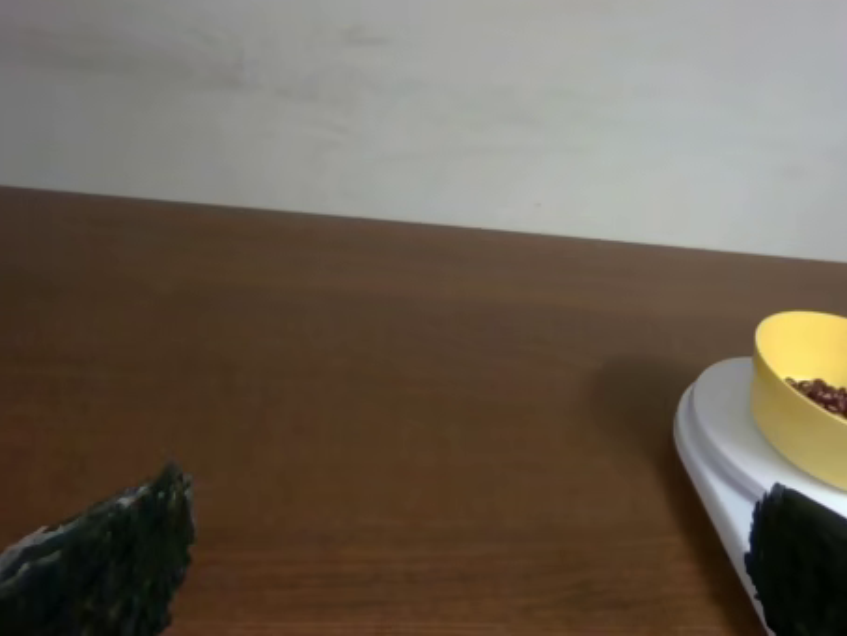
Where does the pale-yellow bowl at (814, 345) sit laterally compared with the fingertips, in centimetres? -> 20.5 centimeters right
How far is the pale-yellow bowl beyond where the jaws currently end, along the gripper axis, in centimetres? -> About 25.2 centimeters
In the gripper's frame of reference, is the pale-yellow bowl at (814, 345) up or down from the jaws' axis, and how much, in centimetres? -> 11.6 centimeters down
